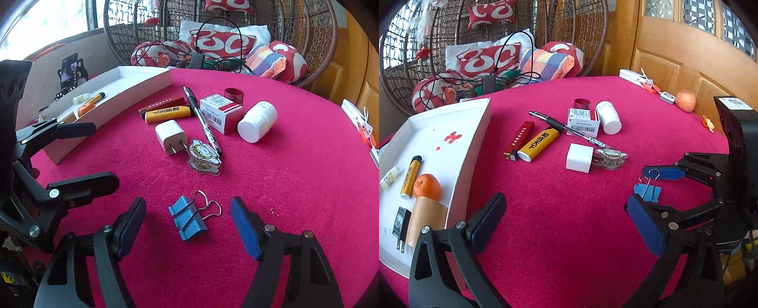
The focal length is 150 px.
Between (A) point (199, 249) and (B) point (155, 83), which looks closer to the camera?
(A) point (199, 249)

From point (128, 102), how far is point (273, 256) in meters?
0.287

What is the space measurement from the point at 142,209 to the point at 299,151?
200 millimetres

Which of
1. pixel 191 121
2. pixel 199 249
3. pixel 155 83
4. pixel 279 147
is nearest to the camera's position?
pixel 199 249

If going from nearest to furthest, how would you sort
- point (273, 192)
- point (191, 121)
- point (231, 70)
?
point (273, 192)
point (191, 121)
point (231, 70)

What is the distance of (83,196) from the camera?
70 millimetres

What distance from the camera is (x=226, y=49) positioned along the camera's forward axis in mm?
604

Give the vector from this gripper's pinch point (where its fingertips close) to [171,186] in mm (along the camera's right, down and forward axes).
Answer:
(-17, -11, 10)

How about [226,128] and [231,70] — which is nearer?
[226,128]

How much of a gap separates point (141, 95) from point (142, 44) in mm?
433

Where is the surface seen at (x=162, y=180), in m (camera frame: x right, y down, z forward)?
(-0.026, 0.020, 0.144)

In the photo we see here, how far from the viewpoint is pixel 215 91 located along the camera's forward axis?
0.273 meters

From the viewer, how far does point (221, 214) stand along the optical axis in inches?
4.63

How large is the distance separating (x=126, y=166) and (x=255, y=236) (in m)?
0.146

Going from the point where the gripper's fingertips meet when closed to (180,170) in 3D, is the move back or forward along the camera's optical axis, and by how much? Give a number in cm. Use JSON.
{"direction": "forward", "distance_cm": 2.2}

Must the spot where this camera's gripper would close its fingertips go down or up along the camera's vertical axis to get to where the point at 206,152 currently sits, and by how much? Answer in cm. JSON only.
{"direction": "up", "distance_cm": 4.4}

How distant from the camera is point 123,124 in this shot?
0.214 metres

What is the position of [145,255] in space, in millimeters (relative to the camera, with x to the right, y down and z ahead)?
(-35, 77, 97)

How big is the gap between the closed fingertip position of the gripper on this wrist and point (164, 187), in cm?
2.8

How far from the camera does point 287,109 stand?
0.743 feet

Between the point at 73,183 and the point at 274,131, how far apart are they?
23.4 cm

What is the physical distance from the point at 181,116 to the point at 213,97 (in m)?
0.055

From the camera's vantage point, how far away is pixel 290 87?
0.302 m

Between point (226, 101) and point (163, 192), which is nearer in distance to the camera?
point (163, 192)

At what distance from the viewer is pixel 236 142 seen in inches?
6.77

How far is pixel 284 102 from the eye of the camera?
24.7 centimetres

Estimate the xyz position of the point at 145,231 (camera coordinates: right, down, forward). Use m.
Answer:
(-0.036, 0.061, 0.110)
